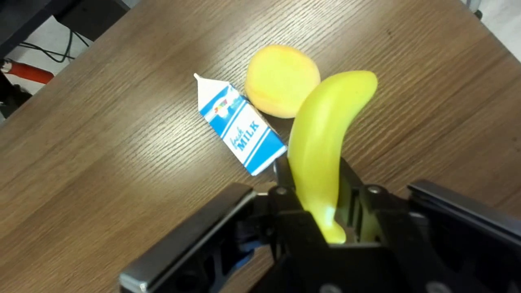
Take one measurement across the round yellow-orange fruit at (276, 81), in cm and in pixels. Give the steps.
Real size ≈ 5.9 cm
Edge pixels: (257, 108), (299, 51)
Apparent size = √((299 - 257)² + (108 - 51)²) = 71 px
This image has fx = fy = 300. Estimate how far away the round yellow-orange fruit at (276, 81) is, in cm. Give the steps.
Distance from the camera = focal length × real size / apparent size = 300 × 5.9 / 71 = 24.9 cm
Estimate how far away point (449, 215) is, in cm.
11.0
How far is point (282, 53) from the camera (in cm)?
24.4
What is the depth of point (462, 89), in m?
0.285
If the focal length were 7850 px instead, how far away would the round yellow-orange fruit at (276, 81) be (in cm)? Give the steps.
Distance from the camera = focal length × real size / apparent size = 7850 × 5.9 / 71 = 652.3 cm
